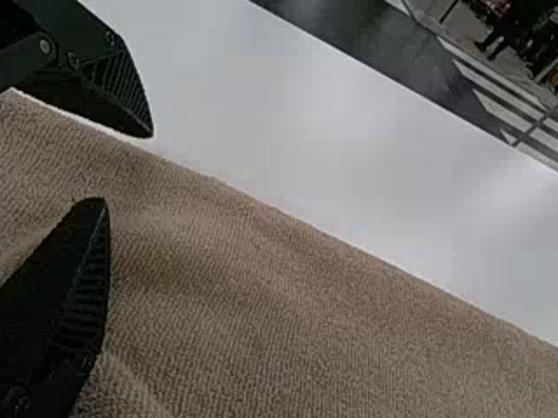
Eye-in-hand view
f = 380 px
The estimated distance from the surface at x=68, y=175 to the towel seen at x=271, y=314 is 11.3 cm.
The estimated distance from the surface at x=335, y=199 to the surface at x=410, y=296 is 8.0 cm.
The estimated distance from the surface at x=532, y=377 to the surface at x=307, y=378 is 16.7 cm.
The estimated distance from the surface at x=234, y=25 to the surface at x=438, y=216 is 24.9 cm.
